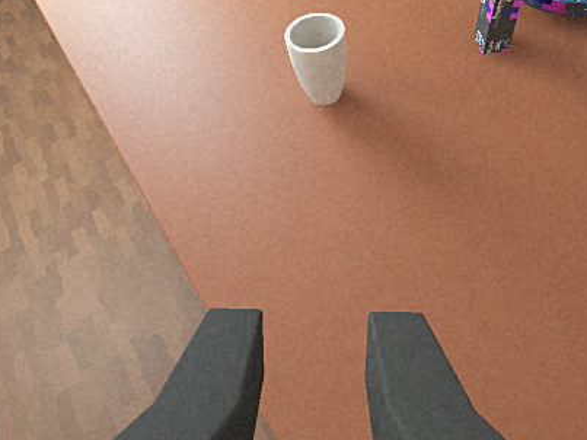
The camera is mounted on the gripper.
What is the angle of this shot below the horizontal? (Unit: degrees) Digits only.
60

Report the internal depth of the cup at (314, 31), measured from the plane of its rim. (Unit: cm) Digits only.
7.4

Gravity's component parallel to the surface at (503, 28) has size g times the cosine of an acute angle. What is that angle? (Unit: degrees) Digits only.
0

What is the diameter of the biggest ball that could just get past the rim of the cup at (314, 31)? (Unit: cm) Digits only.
4.6

